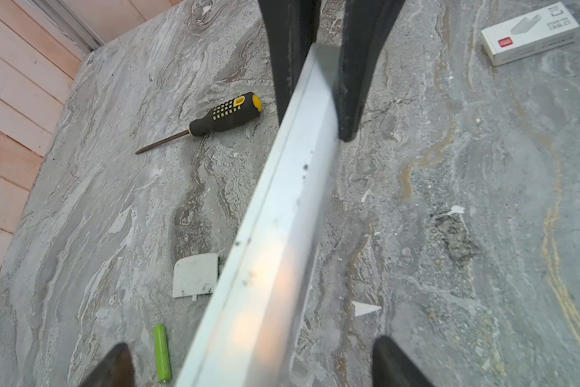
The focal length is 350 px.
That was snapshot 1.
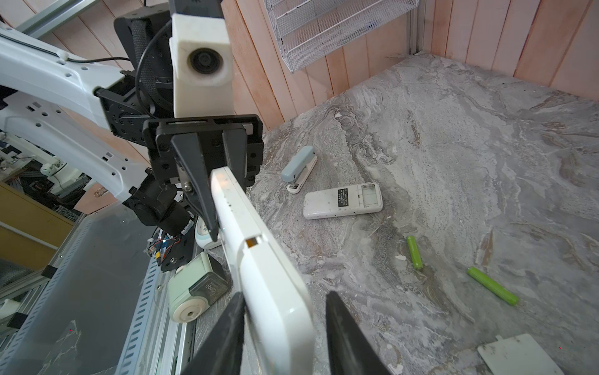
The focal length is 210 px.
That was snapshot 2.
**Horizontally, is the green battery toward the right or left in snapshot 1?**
left

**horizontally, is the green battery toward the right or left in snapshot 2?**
right

